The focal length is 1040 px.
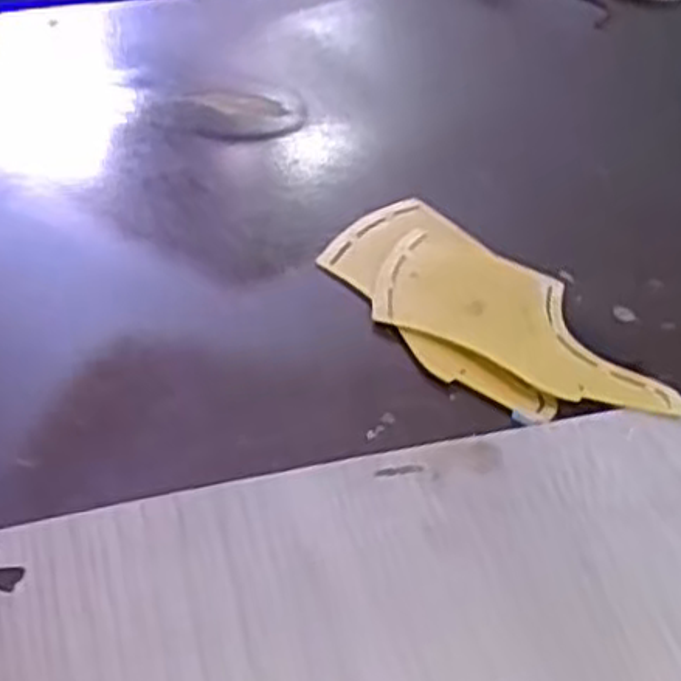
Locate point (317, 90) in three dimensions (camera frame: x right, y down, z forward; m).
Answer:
(-0.014, -0.150, 0.648)

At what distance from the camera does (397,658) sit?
30.6 centimetres

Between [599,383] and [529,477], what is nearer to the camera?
[529,477]

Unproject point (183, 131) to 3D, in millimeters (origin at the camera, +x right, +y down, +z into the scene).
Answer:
(-84, -111, 571)

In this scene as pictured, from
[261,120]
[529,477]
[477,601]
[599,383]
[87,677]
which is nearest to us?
[87,677]

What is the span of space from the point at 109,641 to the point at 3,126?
653 mm

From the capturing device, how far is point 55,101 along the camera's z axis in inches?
32.27

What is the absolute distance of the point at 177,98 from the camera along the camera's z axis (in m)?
0.590

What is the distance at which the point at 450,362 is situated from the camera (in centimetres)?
41.8

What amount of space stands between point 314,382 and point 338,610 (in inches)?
4.79

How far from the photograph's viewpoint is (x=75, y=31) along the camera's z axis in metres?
0.725

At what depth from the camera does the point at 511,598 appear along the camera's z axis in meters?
0.326

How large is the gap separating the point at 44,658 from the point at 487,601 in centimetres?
13.6

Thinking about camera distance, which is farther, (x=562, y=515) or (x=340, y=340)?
(x=340, y=340)

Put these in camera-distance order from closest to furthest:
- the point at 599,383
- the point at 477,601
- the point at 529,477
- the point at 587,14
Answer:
the point at 477,601, the point at 529,477, the point at 599,383, the point at 587,14

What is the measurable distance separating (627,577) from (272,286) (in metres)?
0.203

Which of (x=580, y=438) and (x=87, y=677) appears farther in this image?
(x=580, y=438)

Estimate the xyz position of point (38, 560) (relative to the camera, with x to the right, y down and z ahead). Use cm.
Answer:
(-9.5, 7.0, 32.4)

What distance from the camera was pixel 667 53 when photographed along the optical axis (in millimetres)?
693

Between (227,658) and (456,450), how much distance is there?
122mm

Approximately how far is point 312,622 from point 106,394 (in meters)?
0.130

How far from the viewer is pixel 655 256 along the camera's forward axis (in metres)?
0.499

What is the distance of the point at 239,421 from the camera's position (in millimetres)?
404
